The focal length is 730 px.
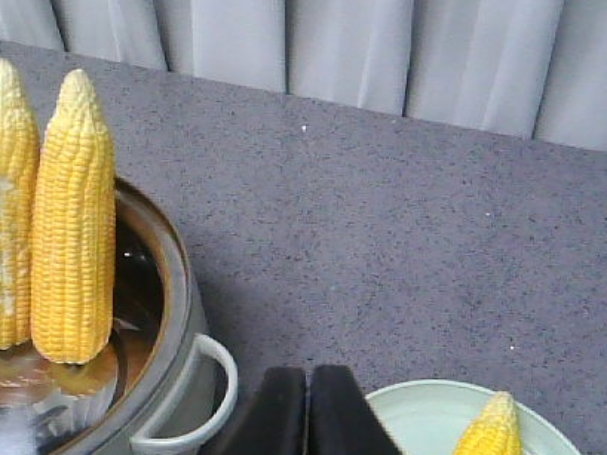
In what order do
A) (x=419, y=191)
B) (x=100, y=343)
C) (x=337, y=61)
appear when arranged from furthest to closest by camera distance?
1. (x=337, y=61)
2. (x=419, y=191)
3. (x=100, y=343)

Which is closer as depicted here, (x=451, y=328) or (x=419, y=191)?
(x=451, y=328)

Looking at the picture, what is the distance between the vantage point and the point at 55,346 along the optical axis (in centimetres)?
45.2

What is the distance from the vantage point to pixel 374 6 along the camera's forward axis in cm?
66.2

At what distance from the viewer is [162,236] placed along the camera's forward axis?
45.1 cm

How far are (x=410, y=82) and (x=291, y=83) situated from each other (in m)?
0.12

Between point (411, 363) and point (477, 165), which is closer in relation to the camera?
point (411, 363)

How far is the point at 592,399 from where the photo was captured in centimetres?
51.9

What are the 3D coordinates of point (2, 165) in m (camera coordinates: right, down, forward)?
(-0.179, -0.037, 0.440)

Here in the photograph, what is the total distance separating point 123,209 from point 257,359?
154 millimetres

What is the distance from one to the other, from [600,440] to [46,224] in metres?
0.39

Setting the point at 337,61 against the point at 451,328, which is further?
the point at 337,61

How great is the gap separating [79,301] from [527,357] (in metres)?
0.32

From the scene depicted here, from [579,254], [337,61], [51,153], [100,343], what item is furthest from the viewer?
[337,61]

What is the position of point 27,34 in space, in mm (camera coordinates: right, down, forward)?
(-295, -206, 791)

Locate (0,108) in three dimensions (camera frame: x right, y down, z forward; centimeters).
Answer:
(-17.9, -7.0, 43.8)

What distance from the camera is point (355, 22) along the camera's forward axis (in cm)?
69.3

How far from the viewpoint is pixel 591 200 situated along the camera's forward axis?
65.4cm

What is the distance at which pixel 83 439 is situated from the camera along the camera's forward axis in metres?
0.36

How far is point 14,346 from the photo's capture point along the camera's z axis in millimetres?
473

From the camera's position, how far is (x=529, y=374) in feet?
1.75

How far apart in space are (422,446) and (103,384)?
216mm
